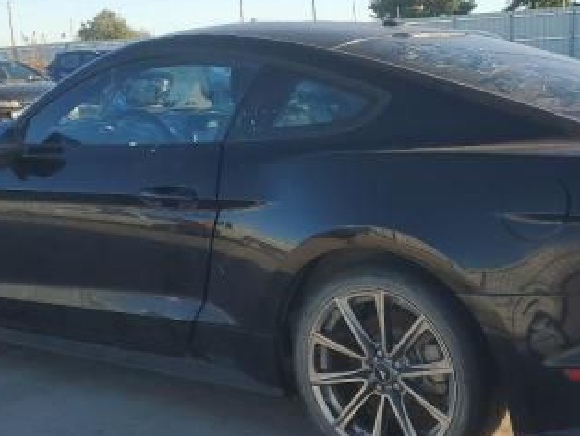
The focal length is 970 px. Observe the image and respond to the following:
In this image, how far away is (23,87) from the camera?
53.2 ft

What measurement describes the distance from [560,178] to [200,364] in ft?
5.21

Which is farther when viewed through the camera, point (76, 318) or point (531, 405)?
point (76, 318)

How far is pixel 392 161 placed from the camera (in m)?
3.11

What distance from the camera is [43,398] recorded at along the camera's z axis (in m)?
4.25

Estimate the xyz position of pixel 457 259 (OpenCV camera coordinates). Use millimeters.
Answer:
(507, 126, 2901)

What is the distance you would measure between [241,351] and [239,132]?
31.6 inches

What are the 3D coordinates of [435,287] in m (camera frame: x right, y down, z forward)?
(0.46, 0.22, 3.03)

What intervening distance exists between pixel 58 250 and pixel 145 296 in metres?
0.52

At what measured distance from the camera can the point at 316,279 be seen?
3336 mm

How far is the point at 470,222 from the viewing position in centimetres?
288

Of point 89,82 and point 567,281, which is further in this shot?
point 89,82

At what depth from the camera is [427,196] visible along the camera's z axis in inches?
117

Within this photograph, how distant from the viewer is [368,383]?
327 centimetres

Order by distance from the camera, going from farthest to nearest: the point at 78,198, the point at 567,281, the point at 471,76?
the point at 78,198 > the point at 471,76 > the point at 567,281

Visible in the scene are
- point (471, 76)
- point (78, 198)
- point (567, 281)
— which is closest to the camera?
point (567, 281)

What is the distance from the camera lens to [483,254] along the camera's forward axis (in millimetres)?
2858

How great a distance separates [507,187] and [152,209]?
145 cm

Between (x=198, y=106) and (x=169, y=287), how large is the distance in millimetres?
713

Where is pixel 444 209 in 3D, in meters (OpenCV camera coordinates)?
(0.47, -0.03, 2.94)

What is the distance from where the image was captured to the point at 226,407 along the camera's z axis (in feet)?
13.2

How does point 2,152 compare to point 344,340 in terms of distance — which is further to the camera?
point 2,152

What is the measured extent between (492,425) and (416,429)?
27cm
